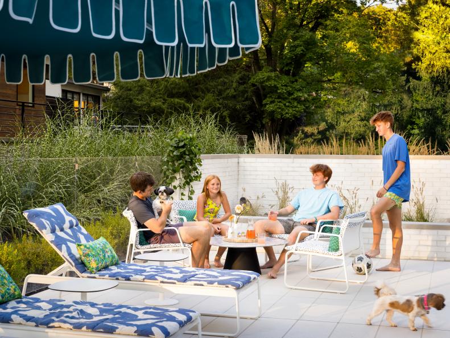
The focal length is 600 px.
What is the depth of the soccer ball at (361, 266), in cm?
717.2
